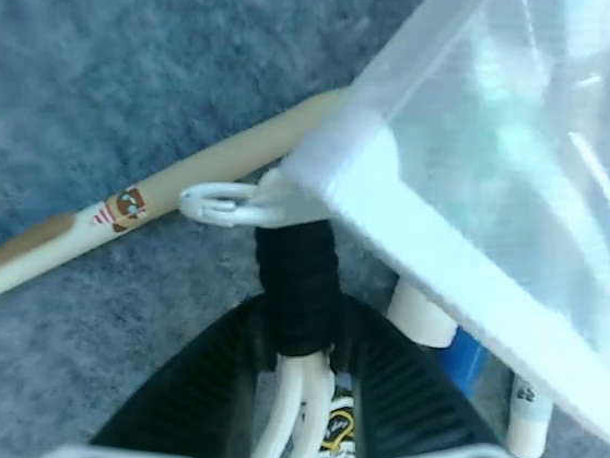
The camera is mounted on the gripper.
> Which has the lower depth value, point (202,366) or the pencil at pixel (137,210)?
Point (202,366), I think.
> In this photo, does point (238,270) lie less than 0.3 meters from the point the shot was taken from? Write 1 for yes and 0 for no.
1
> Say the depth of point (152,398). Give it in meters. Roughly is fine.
I'd say 0.09 meters.
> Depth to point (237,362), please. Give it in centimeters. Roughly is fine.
Point (237,362) sits about 10 centimeters away.
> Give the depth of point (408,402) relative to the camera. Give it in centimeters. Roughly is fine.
Close to 9 centimeters.
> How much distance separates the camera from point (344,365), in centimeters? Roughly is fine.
It's about 11 centimeters away.
